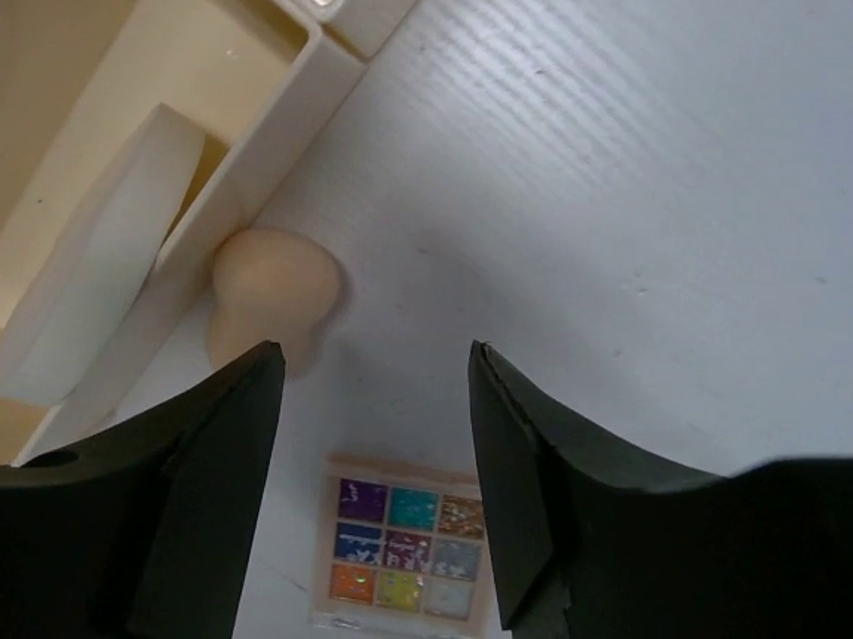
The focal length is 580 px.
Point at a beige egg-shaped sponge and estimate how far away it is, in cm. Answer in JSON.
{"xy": [275, 276], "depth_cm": 17.0}
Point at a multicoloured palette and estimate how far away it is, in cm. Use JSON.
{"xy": [407, 553], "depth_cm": 22.4}
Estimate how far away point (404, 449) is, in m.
0.218
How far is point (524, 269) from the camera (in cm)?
19.6
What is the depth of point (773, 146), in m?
0.179
